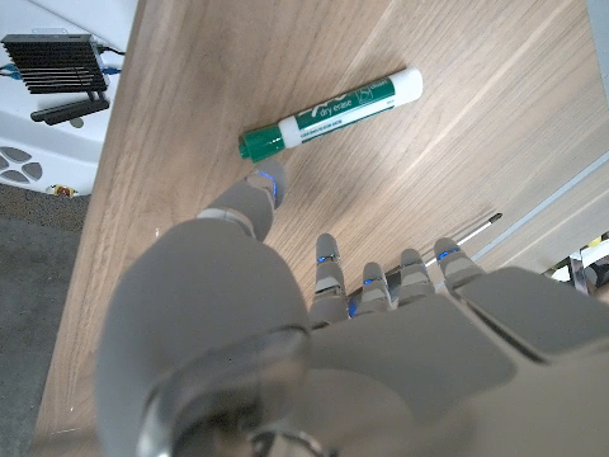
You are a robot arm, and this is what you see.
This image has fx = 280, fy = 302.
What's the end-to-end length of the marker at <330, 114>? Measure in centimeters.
12.3
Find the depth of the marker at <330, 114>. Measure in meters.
0.174
